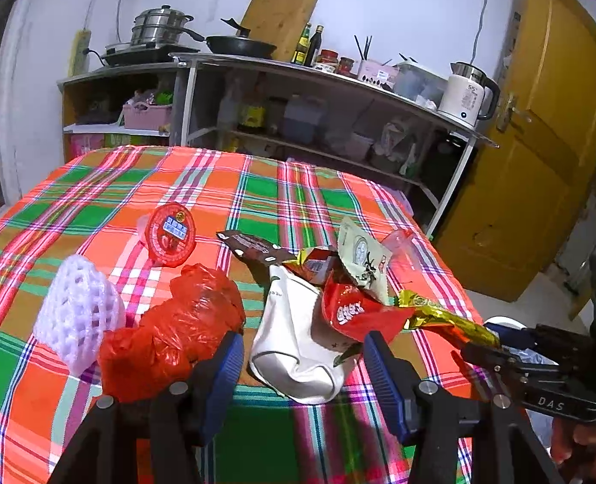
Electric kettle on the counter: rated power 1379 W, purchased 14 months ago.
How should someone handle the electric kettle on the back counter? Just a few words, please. By its handle, keeping it upright.
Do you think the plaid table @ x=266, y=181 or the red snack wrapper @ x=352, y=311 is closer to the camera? red snack wrapper
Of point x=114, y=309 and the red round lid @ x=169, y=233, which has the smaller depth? point x=114, y=309
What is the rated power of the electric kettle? The electric kettle's rated power is 1379 W.
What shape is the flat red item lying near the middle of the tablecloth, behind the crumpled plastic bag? It is roughly round, like a disc.
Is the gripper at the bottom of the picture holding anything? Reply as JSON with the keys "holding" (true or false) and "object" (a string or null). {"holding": false, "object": null}
